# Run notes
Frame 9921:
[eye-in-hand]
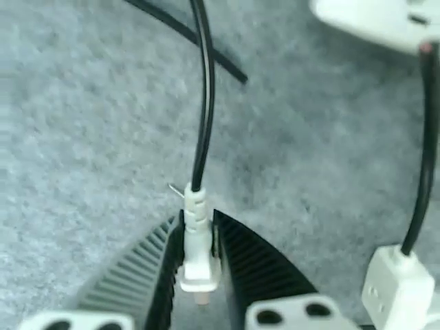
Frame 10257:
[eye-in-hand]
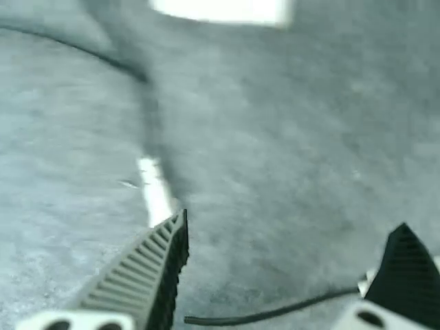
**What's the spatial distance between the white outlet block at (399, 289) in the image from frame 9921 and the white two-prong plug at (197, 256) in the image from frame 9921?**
Approx. 4.2 inches

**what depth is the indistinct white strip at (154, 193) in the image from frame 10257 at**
Approx. 6.5 inches

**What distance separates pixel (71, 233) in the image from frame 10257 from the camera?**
Approx. 7.9 inches

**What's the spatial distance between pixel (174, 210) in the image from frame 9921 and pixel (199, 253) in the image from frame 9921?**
Approx. 1.7 inches

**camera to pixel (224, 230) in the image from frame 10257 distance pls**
Approx. 7.8 inches

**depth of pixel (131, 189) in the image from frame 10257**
Approx. 7.2 inches

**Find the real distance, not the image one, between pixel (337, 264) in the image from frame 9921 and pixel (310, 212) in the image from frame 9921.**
Approx. 1.8 inches

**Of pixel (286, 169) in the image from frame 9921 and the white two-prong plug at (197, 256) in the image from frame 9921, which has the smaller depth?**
The white two-prong plug at (197, 256) in the image from frame 9921

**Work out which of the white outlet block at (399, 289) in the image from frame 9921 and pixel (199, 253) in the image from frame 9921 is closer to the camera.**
Pixel (199, 253) in the image from frame 9921

